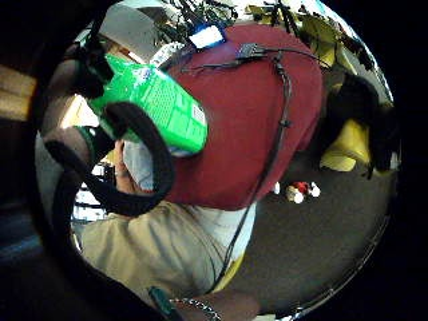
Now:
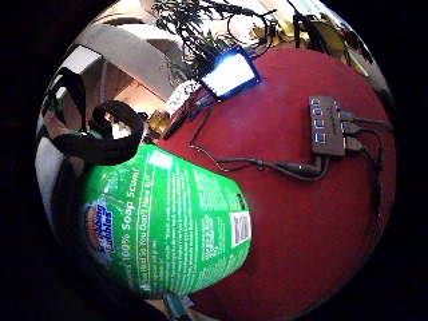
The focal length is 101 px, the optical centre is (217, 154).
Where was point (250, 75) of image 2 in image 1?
[220, 38]
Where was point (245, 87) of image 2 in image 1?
[216, 44]
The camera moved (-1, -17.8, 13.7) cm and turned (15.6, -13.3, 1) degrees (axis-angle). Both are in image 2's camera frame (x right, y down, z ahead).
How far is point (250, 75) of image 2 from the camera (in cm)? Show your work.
Match in image 1: (220, 38)
Lens distortion: too large to triangulate
Estimated depth ~ 20.2 cm
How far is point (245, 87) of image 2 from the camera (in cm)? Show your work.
Match in image 1: (216, 44)
Lens distortion: too large to triangulate
Estimated depth ~ 23.3 cm
